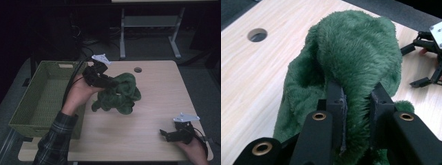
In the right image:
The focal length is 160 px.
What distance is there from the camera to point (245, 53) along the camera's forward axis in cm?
40.6

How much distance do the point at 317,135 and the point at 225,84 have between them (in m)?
0.378

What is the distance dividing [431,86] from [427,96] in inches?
1.26

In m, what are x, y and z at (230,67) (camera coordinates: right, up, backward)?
(-0.232, 0.035, -0.385)

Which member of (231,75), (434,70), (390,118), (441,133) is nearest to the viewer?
(390,118)

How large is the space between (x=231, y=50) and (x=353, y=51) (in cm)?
41.5

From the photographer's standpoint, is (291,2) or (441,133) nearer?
(441,133)

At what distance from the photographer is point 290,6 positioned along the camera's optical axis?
19.43 inches

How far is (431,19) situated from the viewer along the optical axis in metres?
1.293

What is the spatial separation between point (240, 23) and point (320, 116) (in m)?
0.483

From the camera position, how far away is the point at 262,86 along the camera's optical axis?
1.196 feet

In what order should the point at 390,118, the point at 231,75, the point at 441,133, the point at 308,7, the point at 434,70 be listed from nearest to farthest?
1. the point at 390,118
2. the point at 441,133
3. the point at 231,75
4. the point at 434,70
5. the point at 308,7

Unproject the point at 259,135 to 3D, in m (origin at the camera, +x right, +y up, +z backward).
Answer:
(-0.136, -0.101, -0.315)

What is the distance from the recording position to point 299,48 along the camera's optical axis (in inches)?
16.46

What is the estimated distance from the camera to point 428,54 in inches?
16.76

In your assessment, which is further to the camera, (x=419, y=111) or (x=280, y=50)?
(x=280, y=50)

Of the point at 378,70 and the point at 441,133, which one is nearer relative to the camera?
the point at 378,70

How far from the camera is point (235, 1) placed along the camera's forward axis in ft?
4.894

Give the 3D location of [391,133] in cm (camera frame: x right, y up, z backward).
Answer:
(2.7, -2.2, -7.1)

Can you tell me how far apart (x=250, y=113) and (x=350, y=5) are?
1.349 ft

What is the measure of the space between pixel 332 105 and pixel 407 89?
13.55 inches

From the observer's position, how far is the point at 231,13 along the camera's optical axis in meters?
1.418

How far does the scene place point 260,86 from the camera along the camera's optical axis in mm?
364
